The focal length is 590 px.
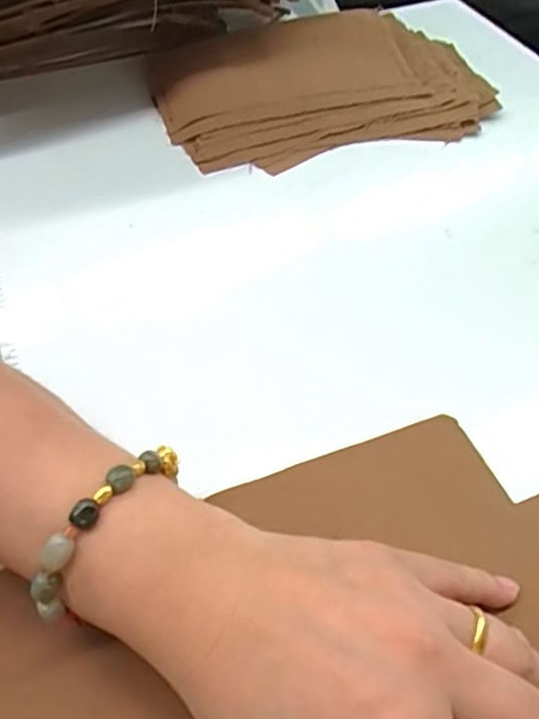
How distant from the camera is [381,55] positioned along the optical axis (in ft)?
1.589

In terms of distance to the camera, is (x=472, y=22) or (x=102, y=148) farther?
(x=472, y=22)

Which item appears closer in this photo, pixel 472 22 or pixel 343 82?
pixel 343 82

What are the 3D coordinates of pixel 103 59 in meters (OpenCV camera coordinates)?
(-0.143, -0.258, 0.509)

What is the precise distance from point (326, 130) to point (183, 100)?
11.3 cm

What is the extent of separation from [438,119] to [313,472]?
31.7 cm

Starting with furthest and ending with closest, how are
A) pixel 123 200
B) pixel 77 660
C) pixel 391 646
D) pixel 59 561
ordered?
pixel 123 200 > pixel 77 660 > pixel 59 561 > pixel 391 646

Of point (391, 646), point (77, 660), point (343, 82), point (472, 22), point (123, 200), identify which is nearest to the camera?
point (391, 646)

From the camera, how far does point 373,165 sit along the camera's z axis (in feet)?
1.464

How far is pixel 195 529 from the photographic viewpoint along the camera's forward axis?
215 millimetres

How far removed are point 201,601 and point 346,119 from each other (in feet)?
1.225

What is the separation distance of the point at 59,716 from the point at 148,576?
7.2 cm

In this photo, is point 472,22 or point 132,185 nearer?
point 132,185

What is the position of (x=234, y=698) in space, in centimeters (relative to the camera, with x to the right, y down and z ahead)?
(-1.1, 10.7, 18.8)

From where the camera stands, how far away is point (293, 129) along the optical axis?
442 millimetres

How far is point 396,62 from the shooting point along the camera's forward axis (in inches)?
18.97

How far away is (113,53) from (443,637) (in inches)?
20.04

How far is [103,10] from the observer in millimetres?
449

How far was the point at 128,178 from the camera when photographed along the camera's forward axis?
1.365ft

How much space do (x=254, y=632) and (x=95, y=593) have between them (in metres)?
0.057

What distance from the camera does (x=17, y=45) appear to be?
0.452m

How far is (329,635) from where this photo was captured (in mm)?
188

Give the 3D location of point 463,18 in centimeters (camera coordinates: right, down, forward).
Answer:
(18.7, -32.8, 57.1)
